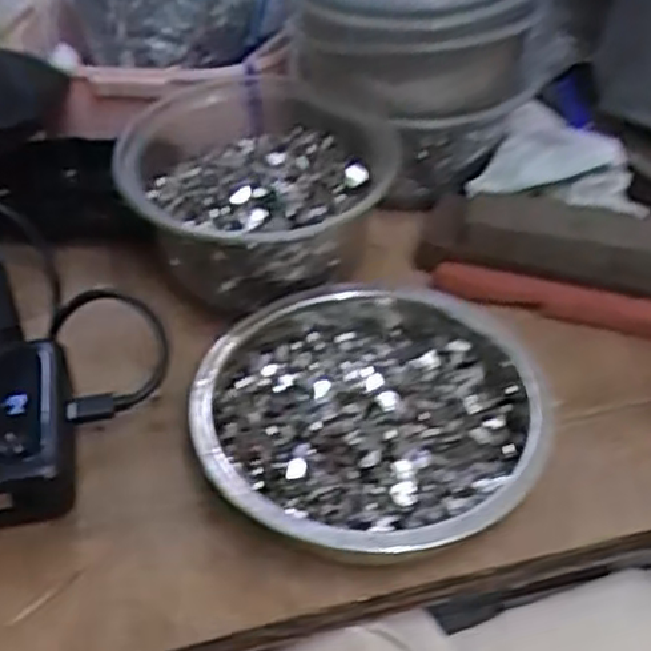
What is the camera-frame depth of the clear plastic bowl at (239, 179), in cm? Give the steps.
Edges: (111, 165), (401, 165)
Actual span parallel to the image plane ≈ 12.6 cm
Apparent span = 401 - 111 = 290 px
Focal length ≈ 890 px
Depth = focal length · actual span / apparent span = 890 · 12.6 / 290 = 38.7 cm
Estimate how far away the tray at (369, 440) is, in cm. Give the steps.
Edges: (187, 421), (553, 421)
Actual span parallel to the image plane ≈ 13.3 cm
Apparent span = 553 - 187 = 366 px
Depth = focal length · actual span / apparent span = 890 · 13.3 / 366 = 32.3 cm
